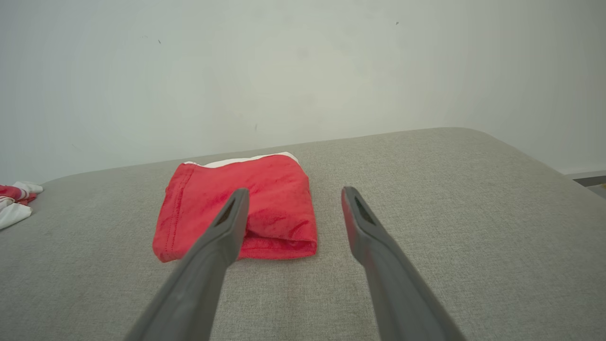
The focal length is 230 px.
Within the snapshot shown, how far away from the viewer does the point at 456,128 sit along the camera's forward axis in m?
0.486

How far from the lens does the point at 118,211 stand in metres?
0.328

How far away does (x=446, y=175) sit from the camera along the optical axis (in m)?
0.305

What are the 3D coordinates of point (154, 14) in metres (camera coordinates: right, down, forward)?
(-0.351, -0.412, 0.525)

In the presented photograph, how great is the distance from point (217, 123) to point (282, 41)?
27.8 cm

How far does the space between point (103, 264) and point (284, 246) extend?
0.208 metres

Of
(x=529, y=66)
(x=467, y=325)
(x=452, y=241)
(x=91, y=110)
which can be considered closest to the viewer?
(x=467, y=325)

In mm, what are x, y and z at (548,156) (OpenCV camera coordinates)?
(758, -98, 672)

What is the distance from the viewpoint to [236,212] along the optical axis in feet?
0.313

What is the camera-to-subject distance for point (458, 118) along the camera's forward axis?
628mm

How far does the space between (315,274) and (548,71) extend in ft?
2.682

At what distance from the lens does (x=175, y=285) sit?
6.4 cm

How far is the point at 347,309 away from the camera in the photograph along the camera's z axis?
7.15 inches

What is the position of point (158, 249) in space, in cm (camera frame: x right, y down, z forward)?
(-12.8, 5.4, 20.2)

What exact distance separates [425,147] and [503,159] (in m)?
0.110

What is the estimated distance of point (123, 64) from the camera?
22.84 inches

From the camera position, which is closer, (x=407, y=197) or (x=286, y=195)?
(x=286, y=195)

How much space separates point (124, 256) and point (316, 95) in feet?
1.761

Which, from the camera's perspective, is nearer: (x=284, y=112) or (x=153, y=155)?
(x=284, y=112)

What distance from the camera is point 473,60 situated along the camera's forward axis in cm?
55.9

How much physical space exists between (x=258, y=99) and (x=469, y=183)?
0.524 meters

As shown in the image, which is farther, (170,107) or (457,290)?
(170,107)

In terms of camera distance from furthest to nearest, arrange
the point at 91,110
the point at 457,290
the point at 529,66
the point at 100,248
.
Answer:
the point at 91,110 > the point at 529,66 > the point at 100,248 > the point at 457,290
